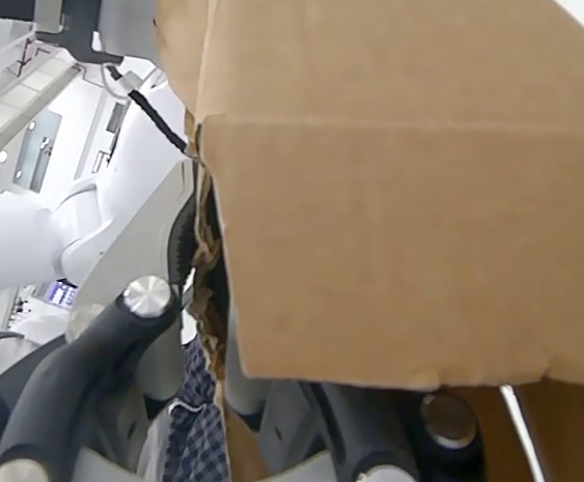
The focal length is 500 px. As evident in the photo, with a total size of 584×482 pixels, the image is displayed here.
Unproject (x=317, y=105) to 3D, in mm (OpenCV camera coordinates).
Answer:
(4, -20, 72)

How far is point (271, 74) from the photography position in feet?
0.253

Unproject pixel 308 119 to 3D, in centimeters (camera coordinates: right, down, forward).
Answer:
(0.2, -1.8, 7.0)

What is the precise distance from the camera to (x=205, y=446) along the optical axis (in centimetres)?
81.1

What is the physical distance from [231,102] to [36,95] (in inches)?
261.27

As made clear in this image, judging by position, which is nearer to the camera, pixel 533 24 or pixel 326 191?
pixel 326 191

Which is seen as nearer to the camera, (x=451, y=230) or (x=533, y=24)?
(x=451, y=230)

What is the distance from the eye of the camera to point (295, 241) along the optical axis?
0.217 feet

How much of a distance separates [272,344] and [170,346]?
0.029 metres

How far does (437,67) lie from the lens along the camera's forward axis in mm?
81

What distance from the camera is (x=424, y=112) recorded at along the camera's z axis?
7.3cm

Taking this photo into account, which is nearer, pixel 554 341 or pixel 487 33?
pixel 554 341

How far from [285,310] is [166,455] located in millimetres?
869

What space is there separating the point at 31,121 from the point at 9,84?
0.804m

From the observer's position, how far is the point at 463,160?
0.229 feet

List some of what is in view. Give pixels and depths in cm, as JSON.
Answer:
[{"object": "carton", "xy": [460, 171], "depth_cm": 7.0}]

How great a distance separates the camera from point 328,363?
0.210 feet

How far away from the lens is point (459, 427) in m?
0.075
